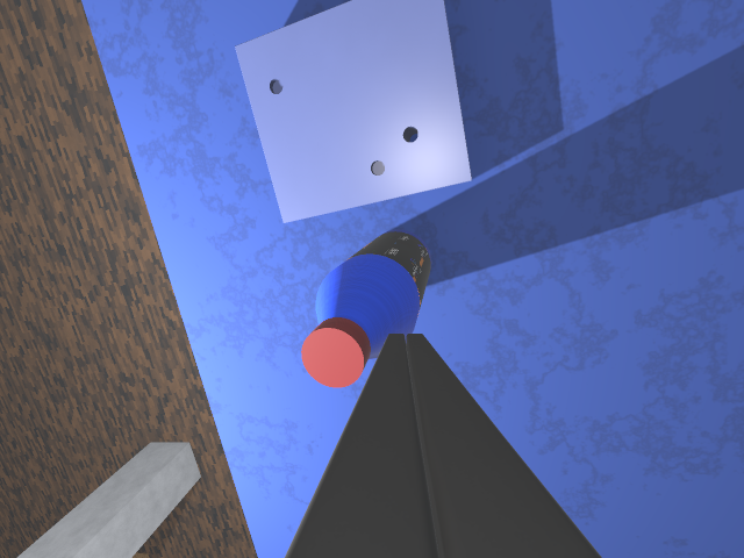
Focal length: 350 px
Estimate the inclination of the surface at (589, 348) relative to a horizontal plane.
0 deg
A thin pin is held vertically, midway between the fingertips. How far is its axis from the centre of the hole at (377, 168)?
81 mm
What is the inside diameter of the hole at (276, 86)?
12 mm
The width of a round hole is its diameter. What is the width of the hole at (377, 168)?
12 mm
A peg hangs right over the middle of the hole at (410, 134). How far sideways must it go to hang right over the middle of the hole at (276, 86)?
117 mm
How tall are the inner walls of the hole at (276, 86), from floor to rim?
5 mm
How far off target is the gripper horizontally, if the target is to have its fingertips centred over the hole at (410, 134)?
93 mm
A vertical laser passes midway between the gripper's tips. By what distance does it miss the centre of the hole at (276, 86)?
185 mm
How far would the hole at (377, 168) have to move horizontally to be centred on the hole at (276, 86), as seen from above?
106 mm
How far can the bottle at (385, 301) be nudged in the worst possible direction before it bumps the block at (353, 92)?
29 mm
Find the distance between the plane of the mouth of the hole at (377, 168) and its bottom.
6 mm
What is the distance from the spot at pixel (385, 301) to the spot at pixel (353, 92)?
180 mm
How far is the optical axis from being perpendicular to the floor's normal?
70 deg
